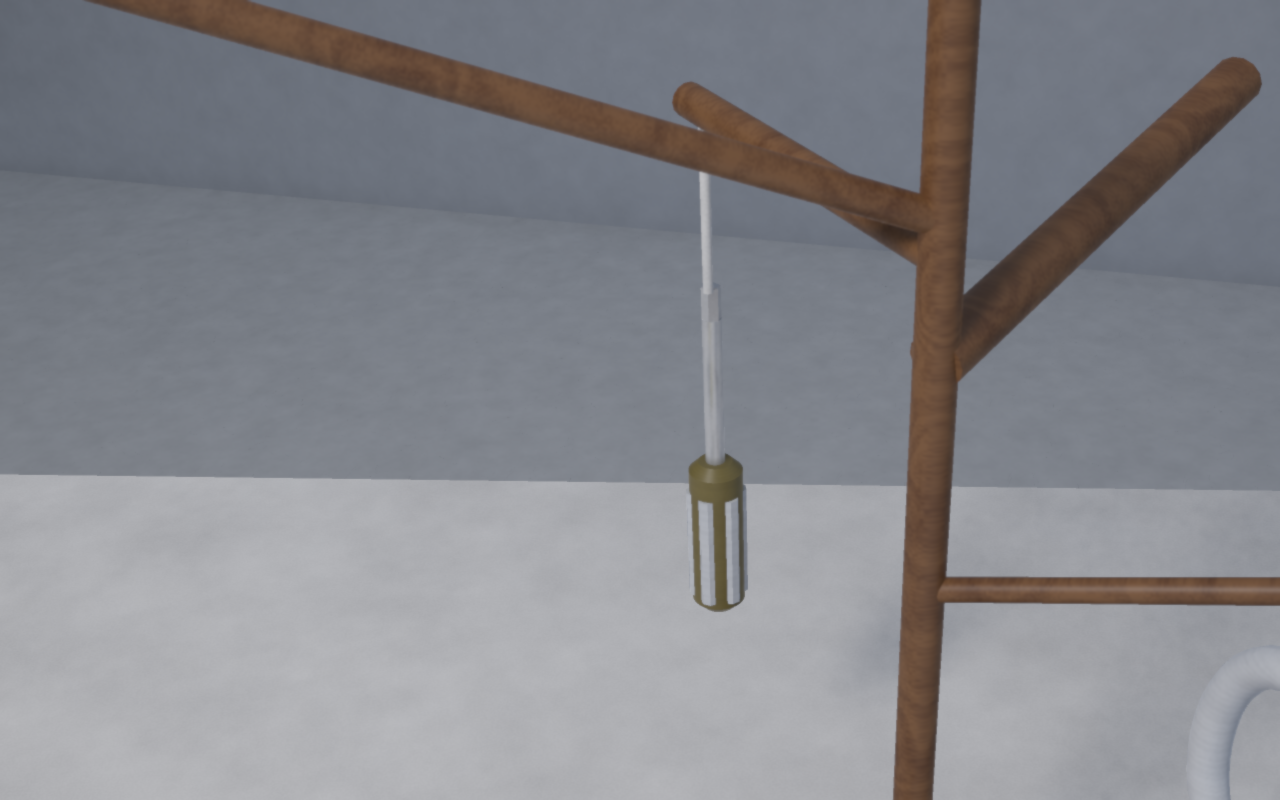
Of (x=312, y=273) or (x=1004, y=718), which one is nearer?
(x=1004, y=718)

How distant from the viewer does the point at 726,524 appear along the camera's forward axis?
432mm

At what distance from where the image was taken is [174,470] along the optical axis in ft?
7.827

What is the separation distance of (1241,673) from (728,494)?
0.151m

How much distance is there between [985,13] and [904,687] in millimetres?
2632

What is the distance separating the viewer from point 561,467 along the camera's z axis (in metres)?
2.334

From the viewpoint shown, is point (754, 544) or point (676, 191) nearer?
point (754, 544)

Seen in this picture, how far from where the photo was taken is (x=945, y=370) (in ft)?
1.023

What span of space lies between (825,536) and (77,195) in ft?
11.176

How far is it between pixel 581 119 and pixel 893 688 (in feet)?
1.148

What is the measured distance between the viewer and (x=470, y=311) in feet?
9.519

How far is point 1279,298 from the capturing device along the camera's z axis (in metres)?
2.774

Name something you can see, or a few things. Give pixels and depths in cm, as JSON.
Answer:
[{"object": "screwdriver", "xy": [716, 488], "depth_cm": 42.6}]

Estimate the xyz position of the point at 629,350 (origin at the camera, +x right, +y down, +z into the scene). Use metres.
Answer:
(-0.020, -0.093, 2.707)

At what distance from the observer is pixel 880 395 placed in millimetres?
2501

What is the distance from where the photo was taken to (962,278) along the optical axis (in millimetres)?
304

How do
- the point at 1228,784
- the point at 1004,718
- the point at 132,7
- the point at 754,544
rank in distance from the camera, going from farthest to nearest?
the point at 754,544 → the point at 1004,718 → the point at 1228,784 → the point at 132,7

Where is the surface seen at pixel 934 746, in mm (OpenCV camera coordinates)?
(74, 87, 363)
